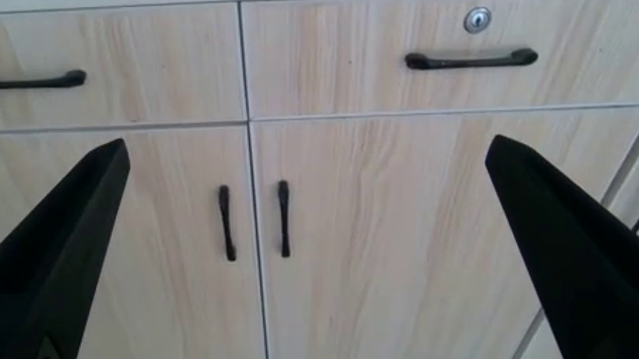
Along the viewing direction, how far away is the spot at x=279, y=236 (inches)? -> Estimated at 25.5 in.
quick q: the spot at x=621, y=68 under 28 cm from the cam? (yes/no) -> no
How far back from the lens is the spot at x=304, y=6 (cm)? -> Estimated at 42.5 cm.
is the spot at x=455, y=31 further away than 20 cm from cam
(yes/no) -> yes
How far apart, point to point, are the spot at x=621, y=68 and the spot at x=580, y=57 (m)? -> Estimated: 0.056 m.
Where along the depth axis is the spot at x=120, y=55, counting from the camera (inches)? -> 17.2 in or so.
